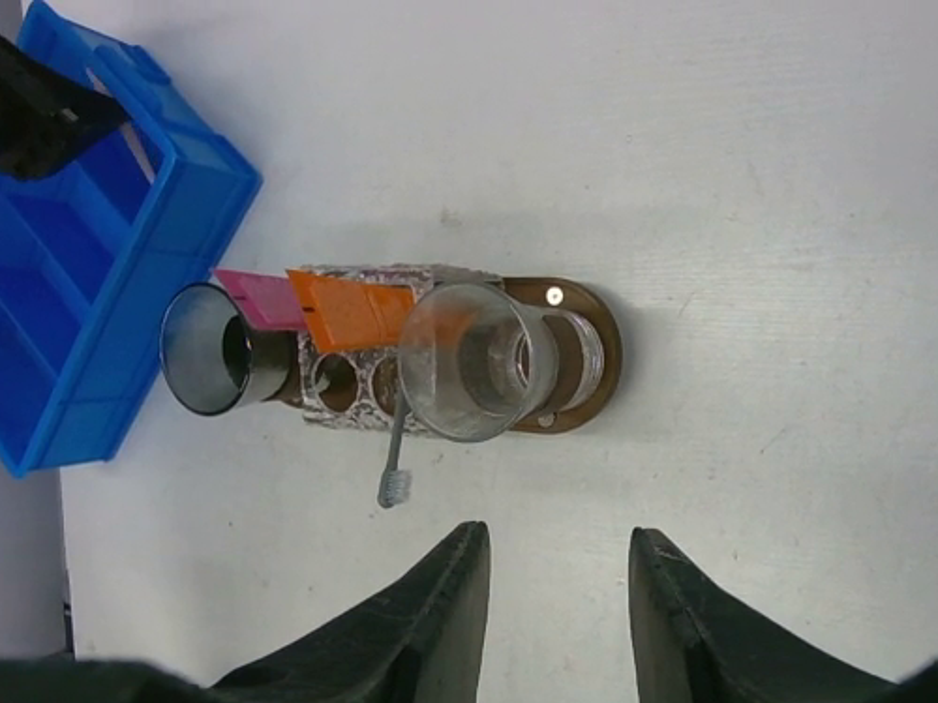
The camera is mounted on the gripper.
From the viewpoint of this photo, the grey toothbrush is 38.7 cm away.
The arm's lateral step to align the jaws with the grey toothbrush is 8.8 cm left.
